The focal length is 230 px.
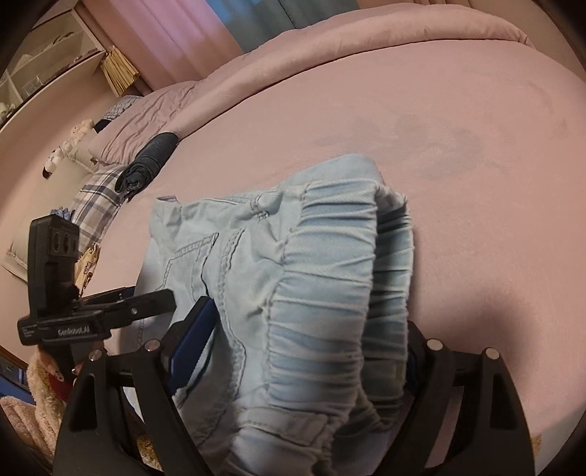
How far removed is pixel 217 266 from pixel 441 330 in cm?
11.8

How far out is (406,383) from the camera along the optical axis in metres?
0.063

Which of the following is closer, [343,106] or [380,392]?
[380,392]

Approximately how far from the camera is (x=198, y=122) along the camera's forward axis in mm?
605

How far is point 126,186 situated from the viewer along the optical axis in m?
0.563

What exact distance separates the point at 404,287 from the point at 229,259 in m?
0.086

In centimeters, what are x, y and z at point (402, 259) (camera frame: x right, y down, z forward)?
(4.7, 0.8, 8.8)

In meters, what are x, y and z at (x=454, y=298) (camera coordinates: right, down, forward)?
(0.074, 0.026, 0.081)

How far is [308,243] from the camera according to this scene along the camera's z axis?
7.6cm

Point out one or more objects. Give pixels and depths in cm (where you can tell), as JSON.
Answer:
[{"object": "dark rolled garment", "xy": [150, 161], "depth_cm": 54.0}, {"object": "plaid pillow", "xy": [95, 204]}, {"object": "gathered elastic waistband", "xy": [329, 286], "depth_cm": 6.8}]

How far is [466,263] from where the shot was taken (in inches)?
3.35

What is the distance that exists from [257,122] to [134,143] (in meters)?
0.833

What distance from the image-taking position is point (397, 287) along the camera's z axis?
0.083m

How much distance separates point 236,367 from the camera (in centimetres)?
9.3

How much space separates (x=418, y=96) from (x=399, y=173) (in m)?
0.137

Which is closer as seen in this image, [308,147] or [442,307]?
[442,307]

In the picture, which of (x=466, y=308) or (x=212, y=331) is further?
(x=212, y=331)

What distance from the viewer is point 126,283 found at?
272 millimetres
